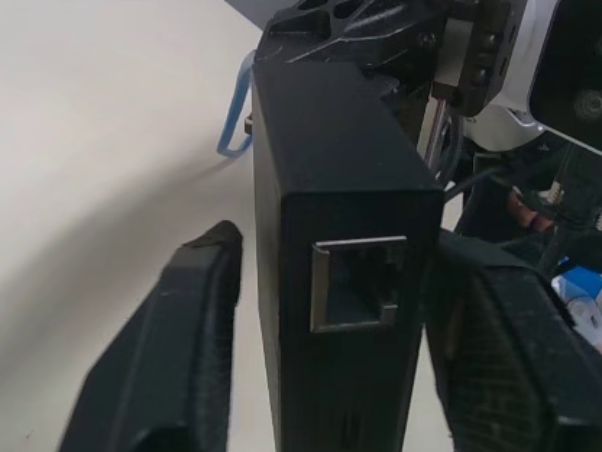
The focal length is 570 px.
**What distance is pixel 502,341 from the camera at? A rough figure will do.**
3 inches

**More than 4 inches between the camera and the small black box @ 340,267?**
No

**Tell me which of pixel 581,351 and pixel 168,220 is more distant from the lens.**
Pixel 168,220

